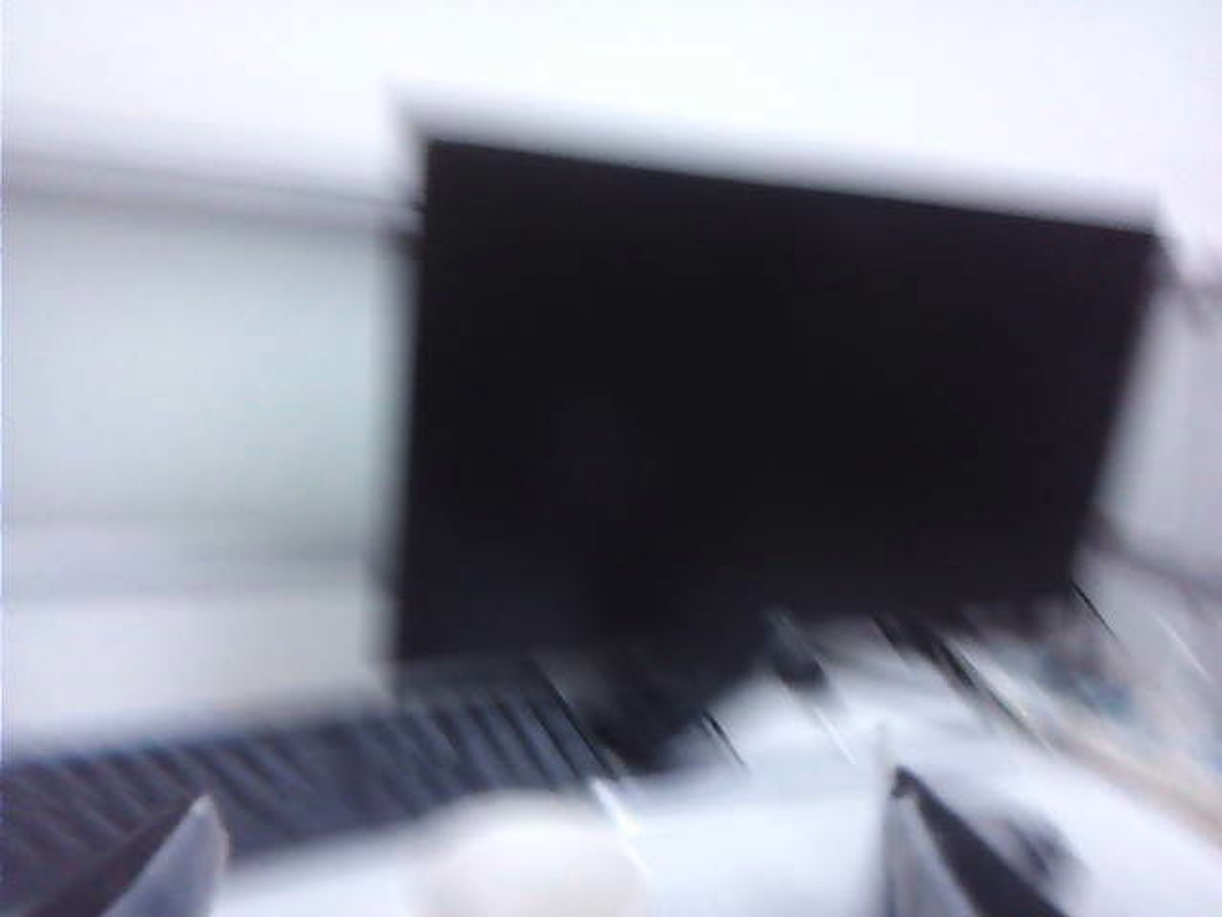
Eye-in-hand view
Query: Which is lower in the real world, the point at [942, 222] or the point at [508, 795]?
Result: the point at [508, 795]
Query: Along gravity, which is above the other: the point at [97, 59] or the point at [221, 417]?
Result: the point at [97, 59]
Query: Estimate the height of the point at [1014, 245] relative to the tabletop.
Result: ~34.9 centimeters
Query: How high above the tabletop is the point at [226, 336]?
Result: ~23.7 centimeters
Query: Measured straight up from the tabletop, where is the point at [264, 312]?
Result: ~25.5 centimeters
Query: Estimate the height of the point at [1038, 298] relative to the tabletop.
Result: ~31.7 centimeters
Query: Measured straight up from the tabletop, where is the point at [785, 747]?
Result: ~0.0 centimeters
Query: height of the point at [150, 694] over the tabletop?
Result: ~0.0 centimeters
